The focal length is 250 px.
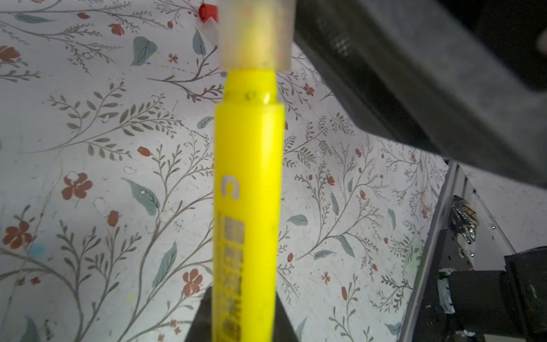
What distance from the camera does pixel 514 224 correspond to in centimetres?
57.5

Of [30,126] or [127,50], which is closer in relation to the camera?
[30,126]

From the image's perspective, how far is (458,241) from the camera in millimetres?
429

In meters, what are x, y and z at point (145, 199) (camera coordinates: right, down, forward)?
(-0.091, 0.019, 0.169)

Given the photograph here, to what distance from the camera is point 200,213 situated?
19.2 cm

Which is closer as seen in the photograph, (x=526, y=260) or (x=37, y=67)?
(x=37, y=67)

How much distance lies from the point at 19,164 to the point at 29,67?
0.211ft

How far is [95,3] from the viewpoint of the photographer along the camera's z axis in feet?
0.611

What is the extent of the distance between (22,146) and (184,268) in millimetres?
124

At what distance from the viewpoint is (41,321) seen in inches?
4.74

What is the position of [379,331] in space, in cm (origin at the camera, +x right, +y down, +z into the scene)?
(10.4, 14.9, 27.6)

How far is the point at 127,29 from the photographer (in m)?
0.197

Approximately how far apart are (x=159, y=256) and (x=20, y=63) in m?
0.152

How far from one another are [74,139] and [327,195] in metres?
0.241

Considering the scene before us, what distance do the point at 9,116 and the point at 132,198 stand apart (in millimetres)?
85

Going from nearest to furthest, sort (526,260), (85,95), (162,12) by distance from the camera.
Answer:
1. (85,95)
2. (162,12)
3. (526,260)

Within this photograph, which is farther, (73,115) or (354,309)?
(354,309)

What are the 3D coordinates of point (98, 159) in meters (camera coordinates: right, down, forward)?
(-0.120, -0.007, 0.157)

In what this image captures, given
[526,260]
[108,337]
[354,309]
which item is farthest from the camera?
[526,260]

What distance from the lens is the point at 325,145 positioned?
31.9cm

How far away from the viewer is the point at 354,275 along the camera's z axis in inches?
10.96

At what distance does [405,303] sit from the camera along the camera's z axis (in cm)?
31.6

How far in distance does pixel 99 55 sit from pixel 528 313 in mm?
451
